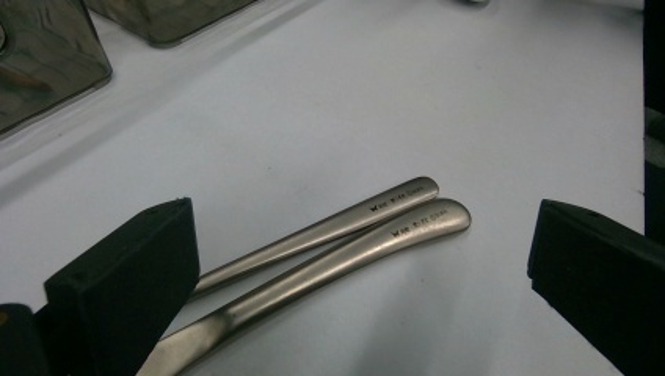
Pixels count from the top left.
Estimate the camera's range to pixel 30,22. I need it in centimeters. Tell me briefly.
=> The range from the camera to pixel 30,22 is 13.3 cm.
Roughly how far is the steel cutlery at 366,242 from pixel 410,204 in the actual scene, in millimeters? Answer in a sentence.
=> The steel cutlery at 366,242 and pixel 410,204 sit about 31 mm from each other.
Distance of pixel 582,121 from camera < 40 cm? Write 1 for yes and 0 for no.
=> 1
